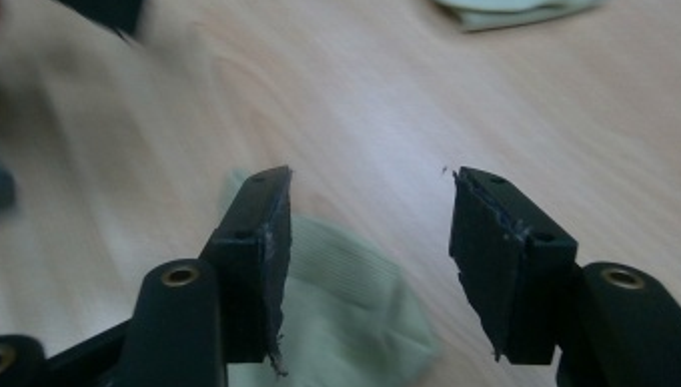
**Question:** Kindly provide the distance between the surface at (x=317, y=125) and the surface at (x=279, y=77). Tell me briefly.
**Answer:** distance from the surface at (x=317, y=125) to the surface at (x=279, y=77) is roughly 3.3 cm

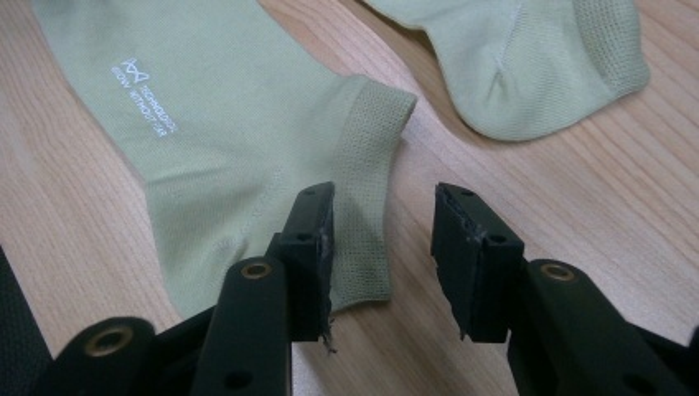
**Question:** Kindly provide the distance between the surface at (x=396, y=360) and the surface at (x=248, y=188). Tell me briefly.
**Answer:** distance from the surface at (x=396, y=360) to the surface at (x=248, y=188) is roughly 7.0 cm

